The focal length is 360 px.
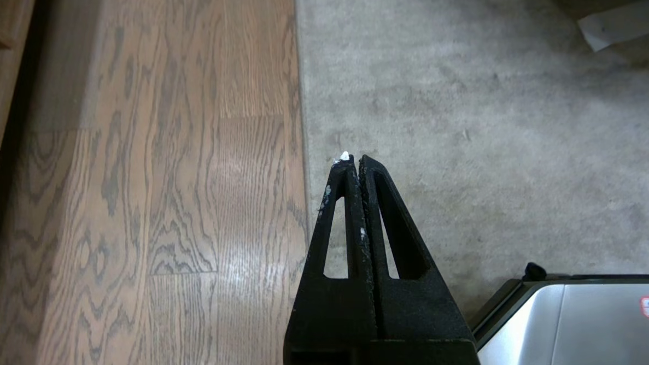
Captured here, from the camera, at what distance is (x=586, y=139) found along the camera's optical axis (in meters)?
0.667

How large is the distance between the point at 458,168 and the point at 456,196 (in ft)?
0.179

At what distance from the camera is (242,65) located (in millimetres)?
726

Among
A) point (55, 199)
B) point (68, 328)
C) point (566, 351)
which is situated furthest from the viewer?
point (55, 199)

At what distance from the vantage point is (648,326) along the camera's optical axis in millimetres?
366

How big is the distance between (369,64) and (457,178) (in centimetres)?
28.1

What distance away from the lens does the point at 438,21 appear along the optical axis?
0.737 metres

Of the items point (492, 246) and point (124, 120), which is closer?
point (492, 246)

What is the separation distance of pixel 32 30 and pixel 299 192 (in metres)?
0.656

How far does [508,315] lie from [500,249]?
0.263 metres

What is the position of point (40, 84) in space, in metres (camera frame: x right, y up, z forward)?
(-0.566, 0.195, 0.724)

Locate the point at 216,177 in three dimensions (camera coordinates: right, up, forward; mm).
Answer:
(-199, 10, 668)

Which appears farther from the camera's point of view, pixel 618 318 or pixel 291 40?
pixel 291 40

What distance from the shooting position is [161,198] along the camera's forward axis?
661mm

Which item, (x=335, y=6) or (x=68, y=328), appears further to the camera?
(x=335, y=6)

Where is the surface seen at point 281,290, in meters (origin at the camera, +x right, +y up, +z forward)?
(-0.072, -0.183, 0.613)

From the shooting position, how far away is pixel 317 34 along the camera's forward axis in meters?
0.736

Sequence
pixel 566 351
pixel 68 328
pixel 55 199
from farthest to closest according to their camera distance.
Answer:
1. pixel 55 199
2. pixel 68 328
3. pixel 566 351

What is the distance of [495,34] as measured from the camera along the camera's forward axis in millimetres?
726

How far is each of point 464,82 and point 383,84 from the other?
0.517 ft

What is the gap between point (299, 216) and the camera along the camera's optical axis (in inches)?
25.41

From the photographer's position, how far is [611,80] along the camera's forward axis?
696 millimetres

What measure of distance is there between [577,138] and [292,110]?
537 millimetres
